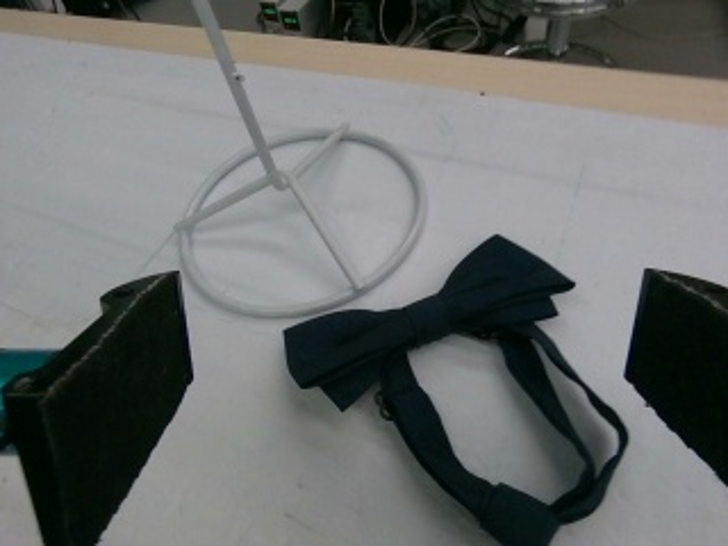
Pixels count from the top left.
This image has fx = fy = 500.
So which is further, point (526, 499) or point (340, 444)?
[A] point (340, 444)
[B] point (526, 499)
[A]
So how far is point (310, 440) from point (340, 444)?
1.2 cm.
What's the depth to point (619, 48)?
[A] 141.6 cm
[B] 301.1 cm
[A]
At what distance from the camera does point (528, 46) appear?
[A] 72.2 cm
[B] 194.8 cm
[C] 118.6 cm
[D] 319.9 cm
[C]
